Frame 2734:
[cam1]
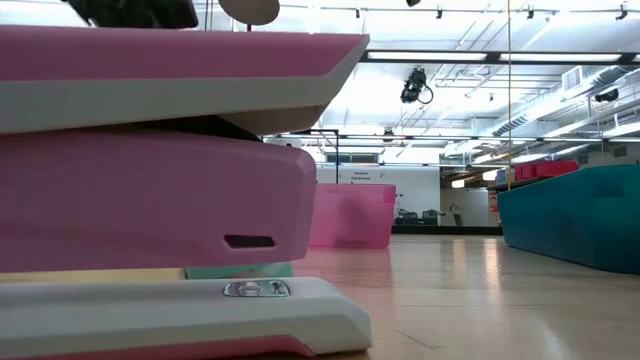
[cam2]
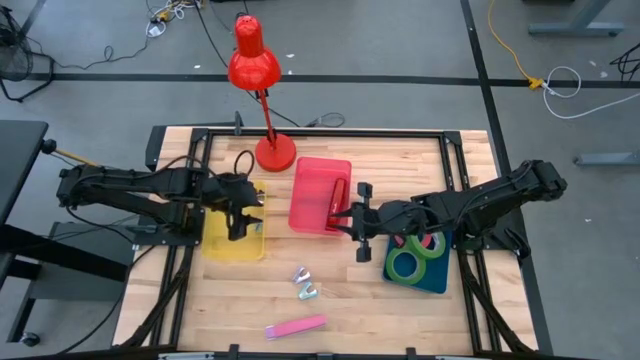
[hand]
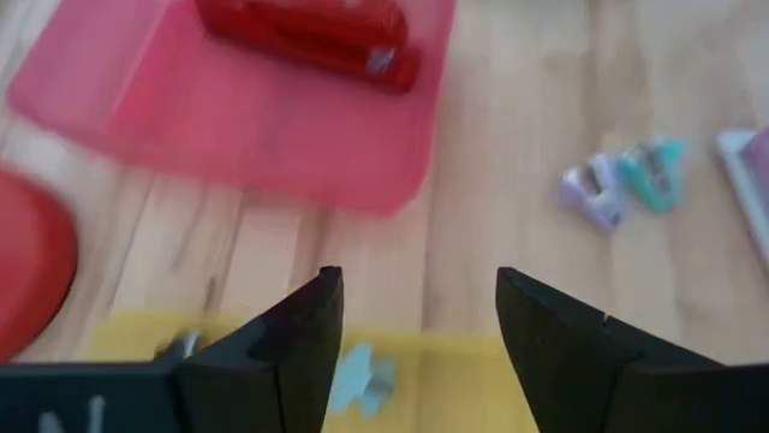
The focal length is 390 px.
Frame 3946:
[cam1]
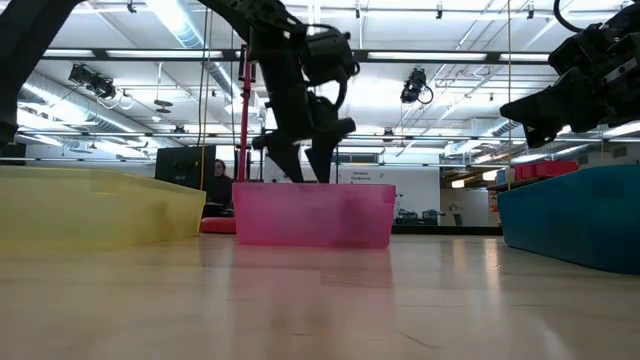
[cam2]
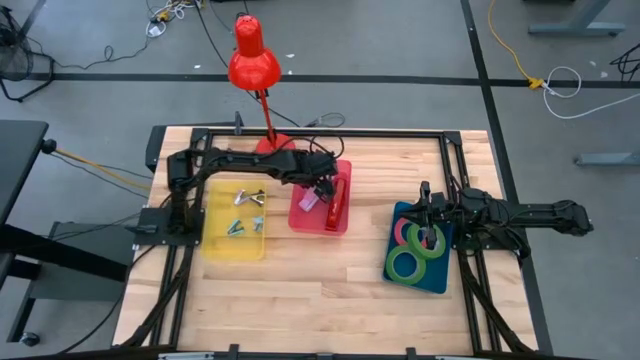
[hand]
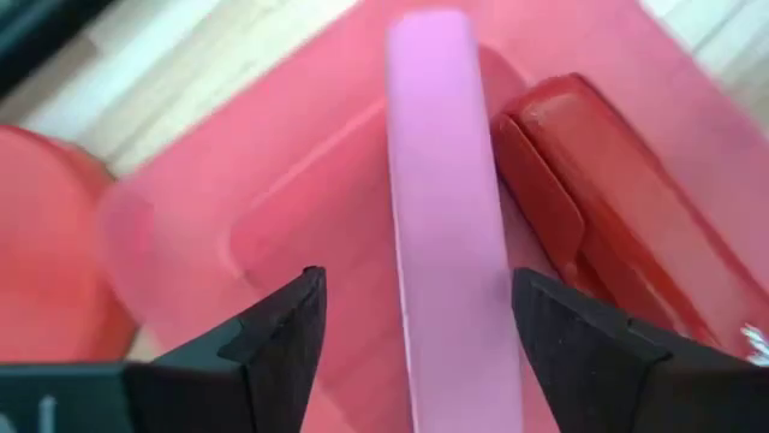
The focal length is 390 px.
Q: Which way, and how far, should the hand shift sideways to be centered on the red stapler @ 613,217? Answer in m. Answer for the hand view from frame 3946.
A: 0.063 metres right
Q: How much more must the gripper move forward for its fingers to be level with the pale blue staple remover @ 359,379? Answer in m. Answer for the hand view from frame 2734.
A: 0.063 metres
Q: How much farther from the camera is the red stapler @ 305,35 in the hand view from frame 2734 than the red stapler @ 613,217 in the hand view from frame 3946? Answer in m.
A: 0.170 metres
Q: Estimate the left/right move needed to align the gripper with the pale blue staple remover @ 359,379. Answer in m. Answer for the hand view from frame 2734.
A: 0.025 metres left
